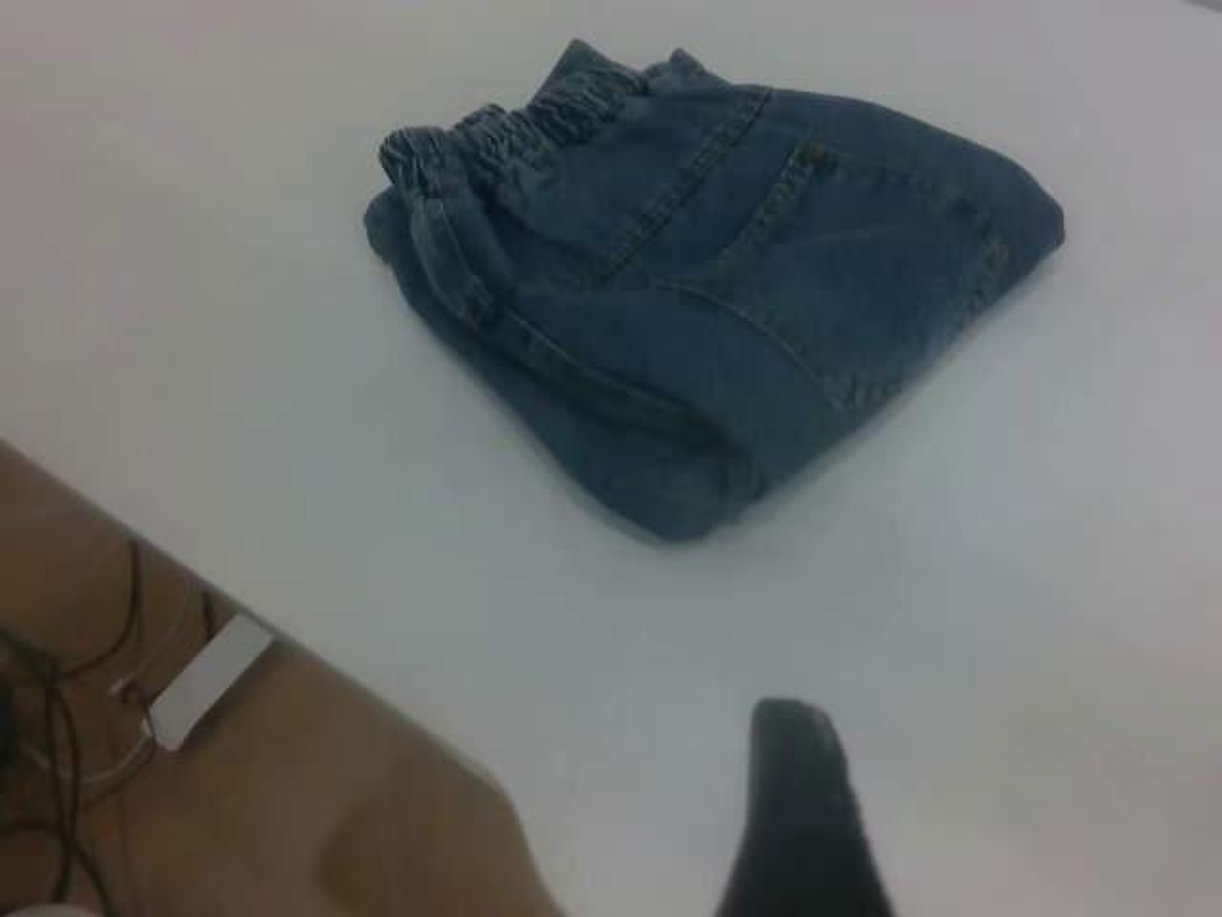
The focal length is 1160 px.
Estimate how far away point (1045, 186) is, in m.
0.599
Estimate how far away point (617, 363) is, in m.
0.476
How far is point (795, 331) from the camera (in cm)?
48.4
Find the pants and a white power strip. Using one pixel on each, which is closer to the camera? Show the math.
Pants: pixel (745, 287), depth ≈ 49.7 cm
White power strip: pixel (207, 677), depth ≈ 149.9 cm
Depths: 49.7 < 149.9
Closer to the camera: pants
